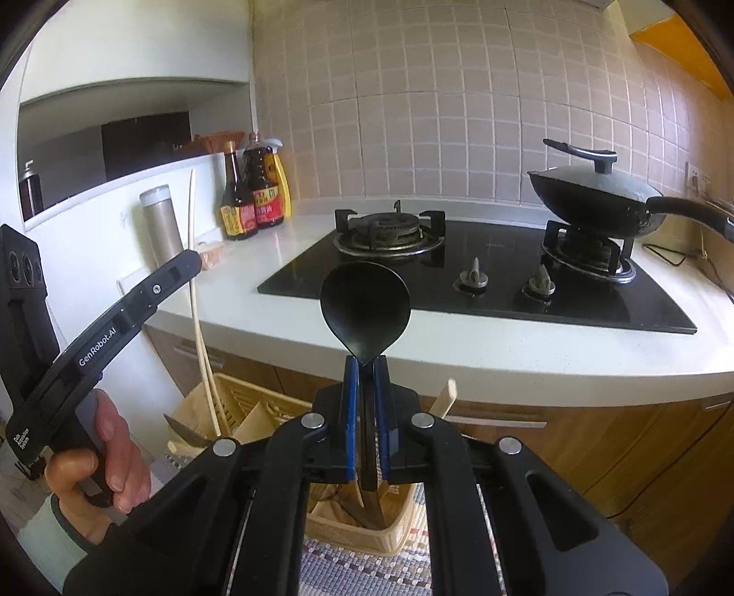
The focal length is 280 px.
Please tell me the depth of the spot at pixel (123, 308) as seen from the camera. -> Roughly 9.7 cm.
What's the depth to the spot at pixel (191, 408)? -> Depth: 18.8 cm.
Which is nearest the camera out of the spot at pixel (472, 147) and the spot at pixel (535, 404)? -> The spot at pixel (535, 404) is nearer the lens.
